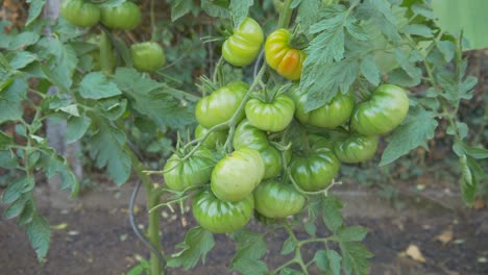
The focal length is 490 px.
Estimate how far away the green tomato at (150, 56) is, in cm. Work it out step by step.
Edges: (131, 56), (165, 56)
True size: about 7.8 cm
Apparent size = 165 - 131 = 34 px
Depth = focal length * true size / apparent size = 490 * 7.8 / 34 = 112.4 cm
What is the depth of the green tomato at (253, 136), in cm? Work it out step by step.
Edges: (233, 136), (267, 136)
True size: about 5.1 cm
Apparent size = 267 - 233 = 34 px
Depth = focal length * true size / apparent size = 490 * 5.1 / 34 = 73.5 cm
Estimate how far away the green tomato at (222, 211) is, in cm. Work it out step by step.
Edges: (192, 210), (253, 210)
True size: about 9.2 cm
Apparent size = 253 - 192 = 61 px
Depth = focal length * true size / apparent size = 490 * 9.2 / 61 = 73.9 cm
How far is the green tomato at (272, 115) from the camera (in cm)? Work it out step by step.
Edges: (244, 111), (294, 111)
True size: about 7.3 cm
Apparent size = 294 - 244 = 50 px
Depth = focal length * true size / apparent size = 490 * 7.3 / 50 = 71.5 cm
